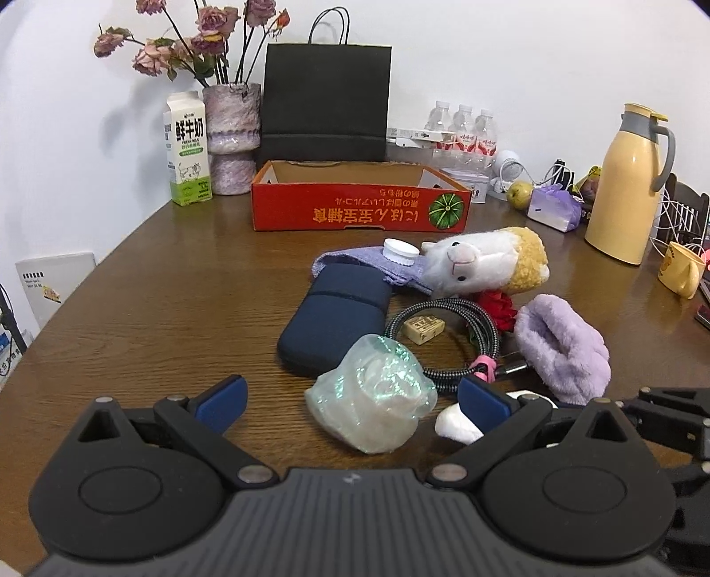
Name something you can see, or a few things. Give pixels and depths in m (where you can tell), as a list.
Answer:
- plush toy (484, 262): 0.247 m
- red cardboard box (360, 209): 0.464 m
- navy pouch (337, 315): 0.248 m
- coiled braided cable (444, 337)
- wooden table (155, 311): 0.286 m

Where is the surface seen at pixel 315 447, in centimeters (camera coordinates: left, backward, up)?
(2.2, -18.1, -9.0)

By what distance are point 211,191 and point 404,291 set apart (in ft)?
1.63

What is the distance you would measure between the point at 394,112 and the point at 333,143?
8.06 inches

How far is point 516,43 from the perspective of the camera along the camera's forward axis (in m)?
0.61

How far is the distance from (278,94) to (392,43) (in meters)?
0.31

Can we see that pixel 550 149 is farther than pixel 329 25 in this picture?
Yes

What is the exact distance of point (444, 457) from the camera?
0.18 metres

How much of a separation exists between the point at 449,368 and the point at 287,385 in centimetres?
12.1

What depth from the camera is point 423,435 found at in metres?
0.19

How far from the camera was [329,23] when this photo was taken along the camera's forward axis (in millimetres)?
567

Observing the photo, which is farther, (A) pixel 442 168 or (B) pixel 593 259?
(A) pixel 442 168

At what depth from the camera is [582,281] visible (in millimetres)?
396

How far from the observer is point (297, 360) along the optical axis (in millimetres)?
218

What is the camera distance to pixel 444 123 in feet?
2.32

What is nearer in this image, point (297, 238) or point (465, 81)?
point (297, 238)

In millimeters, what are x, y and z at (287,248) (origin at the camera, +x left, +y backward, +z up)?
(84, -419, 61)

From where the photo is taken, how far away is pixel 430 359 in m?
0.25
